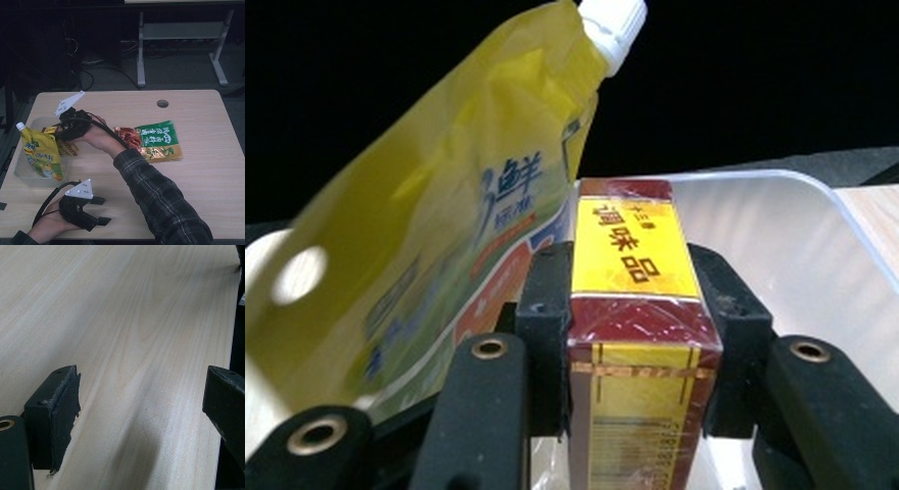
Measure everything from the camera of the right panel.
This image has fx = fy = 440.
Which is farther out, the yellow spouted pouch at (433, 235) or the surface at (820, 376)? yellow spouted pouch at (433, 235)
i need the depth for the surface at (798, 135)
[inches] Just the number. 40
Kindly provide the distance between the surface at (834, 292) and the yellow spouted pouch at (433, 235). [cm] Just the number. 21
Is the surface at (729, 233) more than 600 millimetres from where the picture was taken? No.
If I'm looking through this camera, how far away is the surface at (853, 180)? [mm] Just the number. 1149
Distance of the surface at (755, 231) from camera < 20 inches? Yes.
